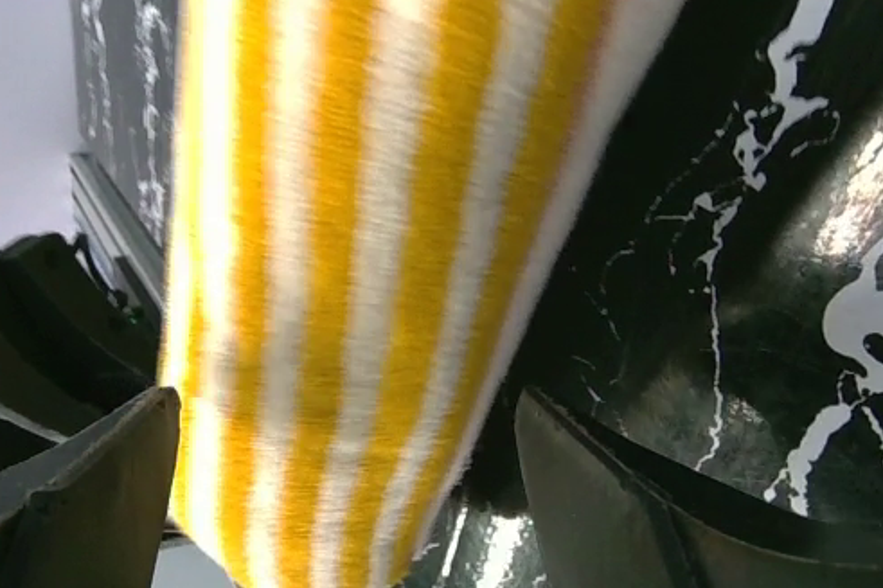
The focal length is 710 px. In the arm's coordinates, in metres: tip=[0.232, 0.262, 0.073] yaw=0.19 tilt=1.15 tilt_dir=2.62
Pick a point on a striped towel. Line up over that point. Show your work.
Striped towel: pixel (412, 65)
Spot straight below the gripper: (369, 398)
Gap right in the picture ≈ 0.030 m
Gap up in the picture ≈ 0.065 m
Picture right, in the arm's axes = (cos(yaw), sin(yaw)) = (cos(0.19), sin(0.19)) = (0.982, 0.189)
Picture up, in the arm's axes = (-sin(yaw), cos(yaw)) = (-0.189, 0.982)
Move = gap right × picture right + gap up × picture up = 0.030 × (0.982, 0.189) + 0.065 × (-0.189, 0.982) = (0.017, 0.069) m
Goal = tip + move = (0.232, 0.262) + (0.017, 0.069) = (0.249, 0.331) m
Distance to move = √(0.017² + 0.069²) = 0.071 m
Already lined up (within 0.02 m)? 0.071 ≥ 0.02, so no
